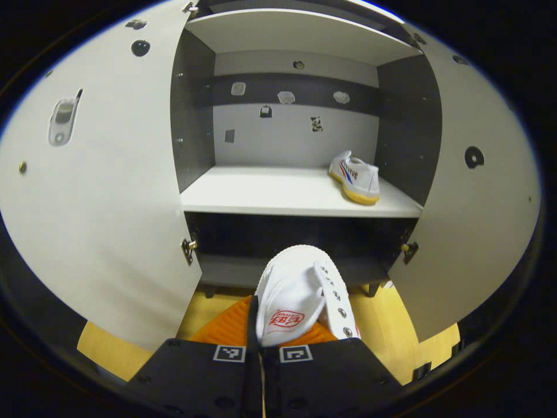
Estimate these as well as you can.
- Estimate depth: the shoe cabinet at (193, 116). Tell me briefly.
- 31.4 centimeters from the camera.
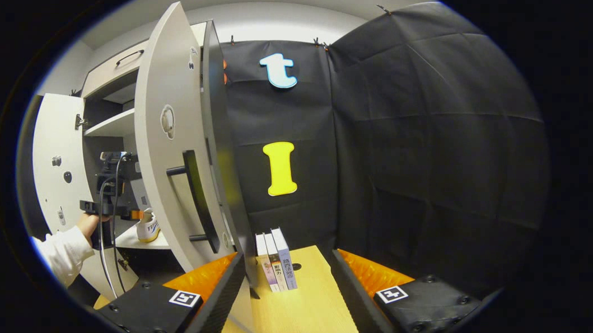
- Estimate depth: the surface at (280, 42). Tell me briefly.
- 95.9 centimeters from the camera.
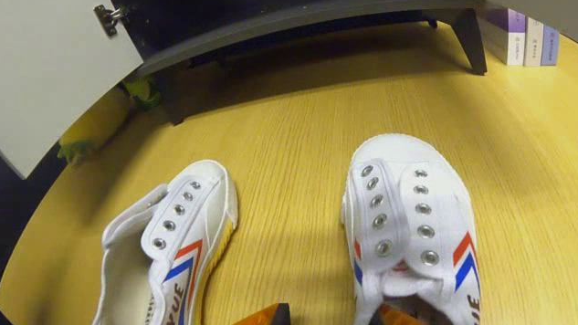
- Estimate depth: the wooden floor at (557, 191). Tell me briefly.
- 17.6 centimeters from the camera.
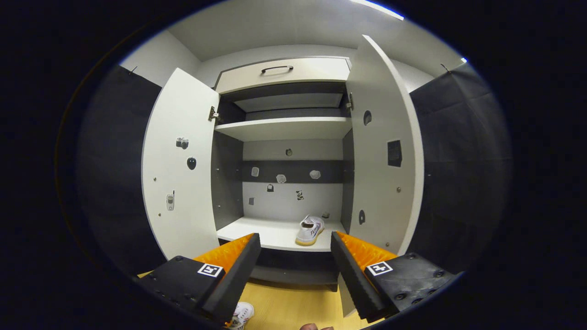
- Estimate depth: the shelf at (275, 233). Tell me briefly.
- 50.4 centimeters from the camera.
